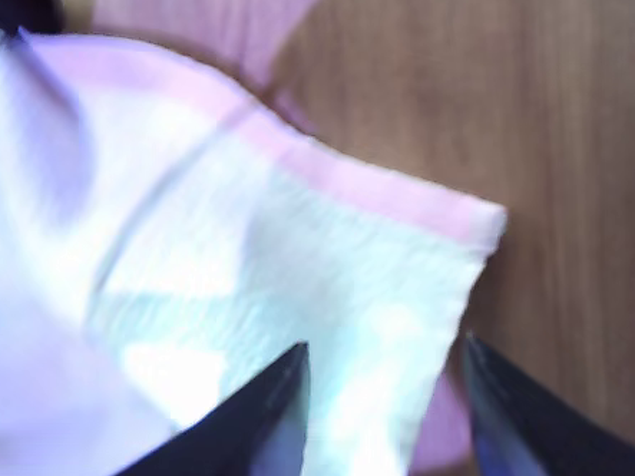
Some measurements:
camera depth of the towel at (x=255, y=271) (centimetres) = 19
